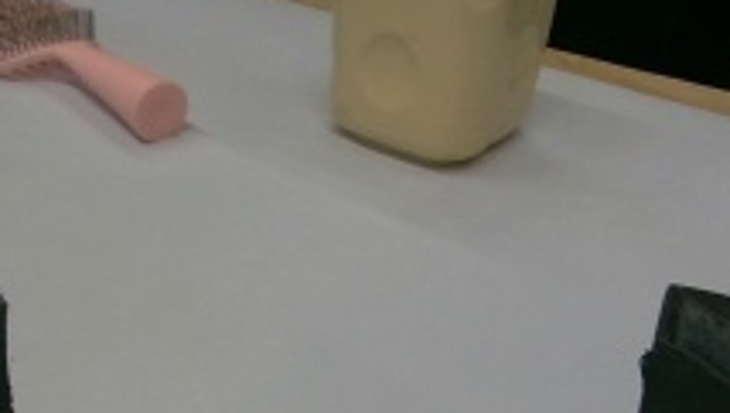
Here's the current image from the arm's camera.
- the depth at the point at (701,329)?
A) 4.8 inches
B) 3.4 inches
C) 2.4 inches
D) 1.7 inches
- B
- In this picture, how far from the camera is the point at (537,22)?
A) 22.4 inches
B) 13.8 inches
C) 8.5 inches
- B
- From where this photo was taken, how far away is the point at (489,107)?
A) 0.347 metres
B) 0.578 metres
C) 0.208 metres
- A
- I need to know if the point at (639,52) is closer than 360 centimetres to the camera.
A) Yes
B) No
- A
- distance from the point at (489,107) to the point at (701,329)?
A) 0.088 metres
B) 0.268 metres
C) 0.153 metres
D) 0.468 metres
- B
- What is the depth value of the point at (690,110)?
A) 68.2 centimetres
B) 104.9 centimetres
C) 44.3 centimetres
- C
